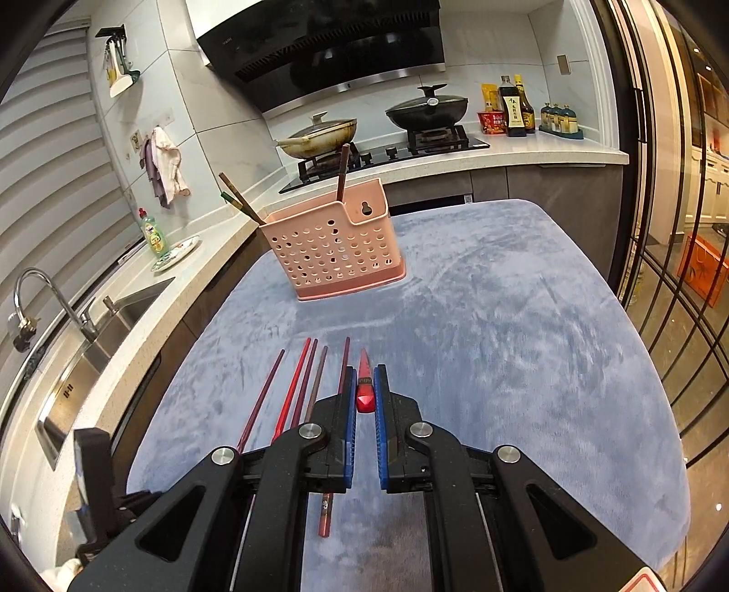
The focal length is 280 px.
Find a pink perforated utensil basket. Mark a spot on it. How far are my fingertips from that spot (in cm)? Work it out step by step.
Where the fingertips would meet: pixel (368, 384), depth ≈ 12.9 cm
Pink perforated utensil basket: pixel (332, 247), depth ≈ 39.6 cm
Ahead = object depth − fingertip depth = 39.6 − 12.9 = 26.7 cm
Right of the fingertips ≈ -4.9 cm
Down from the fingertips ≈ -12.0 cm
Straight-line distance = √(ahead² + right² + down²) = √(26.7² + (-4.9)² + (-12.0)²) = 29.7 cm
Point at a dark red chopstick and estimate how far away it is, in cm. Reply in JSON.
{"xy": [264, 391], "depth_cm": 33.2}
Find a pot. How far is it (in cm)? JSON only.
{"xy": [428, 112], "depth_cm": 77.5}
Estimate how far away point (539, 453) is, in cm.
17.9
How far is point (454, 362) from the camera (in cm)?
28.2
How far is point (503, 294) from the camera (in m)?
0.332
